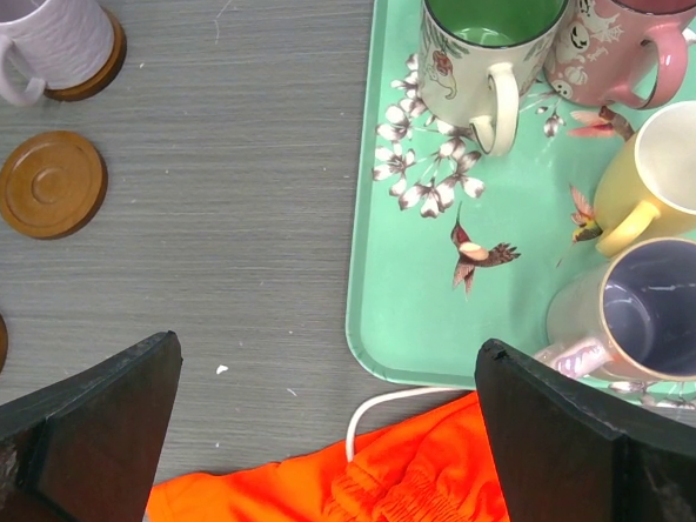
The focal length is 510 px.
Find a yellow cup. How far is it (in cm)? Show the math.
Pixel: (684, 175)
Endpoints: (651, 115), (693, 229)
Size in pixels = √((693 - 651)² + (229 - 115)²) = 121 px
True size ≈ 8.1 cm
Distance from the camera = focal length × true size / size in pixels = 510 × 8.1 / 121 = 34.1 cm
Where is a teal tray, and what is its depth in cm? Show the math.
Pixel: (419, 328)
Endpoints: (358, 186), (572, 206)
Size in pixels = √((572 - 358)² + (206 - 186)²) = 215 px
True size ≈ 18.4 cm
Distance from the camera = focal length × true size / size in pixels = 510 × 18.4 / 215 = 43.6 cm
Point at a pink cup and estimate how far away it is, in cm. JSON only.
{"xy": [599, 58], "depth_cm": 38.4}
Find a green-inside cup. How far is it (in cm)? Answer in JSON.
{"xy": [495, 22], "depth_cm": 43.3}
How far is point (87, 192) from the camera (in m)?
0.479
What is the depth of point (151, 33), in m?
0.520
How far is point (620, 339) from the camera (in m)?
0.401
